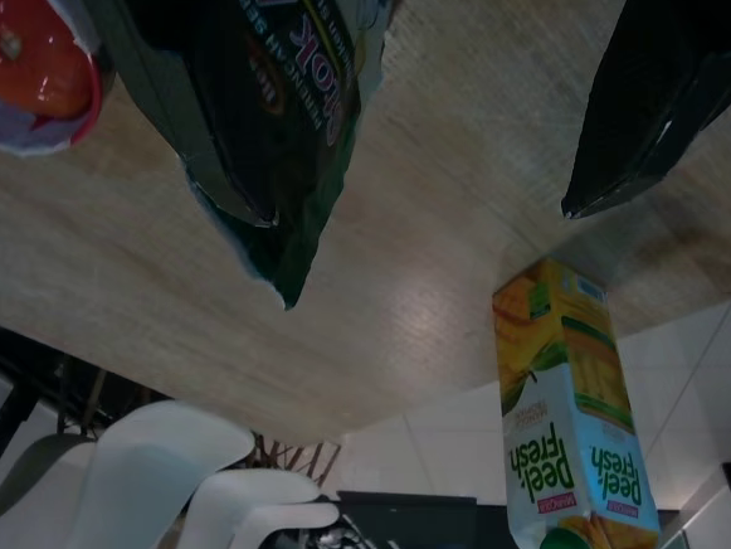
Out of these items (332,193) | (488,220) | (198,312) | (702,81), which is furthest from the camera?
(198,312)

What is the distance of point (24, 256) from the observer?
1.583ft

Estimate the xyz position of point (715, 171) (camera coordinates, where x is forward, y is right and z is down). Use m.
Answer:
(0.299, 0.213, -0.062)

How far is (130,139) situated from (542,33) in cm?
27.0

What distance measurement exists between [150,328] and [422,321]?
305 mm

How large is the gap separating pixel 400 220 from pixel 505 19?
0.509ft

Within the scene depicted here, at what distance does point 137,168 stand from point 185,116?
330 millimetres

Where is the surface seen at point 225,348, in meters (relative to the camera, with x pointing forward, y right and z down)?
(0.572, -0.158, 0.084)

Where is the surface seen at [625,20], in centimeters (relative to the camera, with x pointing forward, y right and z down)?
(8.1, 4.3, -4.1)

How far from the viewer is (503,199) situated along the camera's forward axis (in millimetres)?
340

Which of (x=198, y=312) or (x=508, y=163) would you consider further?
(x=198, y=312)

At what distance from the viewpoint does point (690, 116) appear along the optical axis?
0.073 meters

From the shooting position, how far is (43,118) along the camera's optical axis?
283mm

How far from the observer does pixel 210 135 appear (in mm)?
76

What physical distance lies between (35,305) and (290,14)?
0.546 metres

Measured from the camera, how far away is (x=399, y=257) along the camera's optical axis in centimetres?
40.3

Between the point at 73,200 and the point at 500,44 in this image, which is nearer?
the point at 500,44

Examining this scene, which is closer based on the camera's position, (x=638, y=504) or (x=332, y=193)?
(x=332, y=193)

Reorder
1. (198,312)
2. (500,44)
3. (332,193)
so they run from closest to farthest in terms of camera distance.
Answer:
(332,193)
(500,44)
(198,312)

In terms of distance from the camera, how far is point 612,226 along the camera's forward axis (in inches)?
13.63

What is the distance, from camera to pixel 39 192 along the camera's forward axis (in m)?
0.405

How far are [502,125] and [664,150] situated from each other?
9.02 inches

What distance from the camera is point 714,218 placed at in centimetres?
32.8
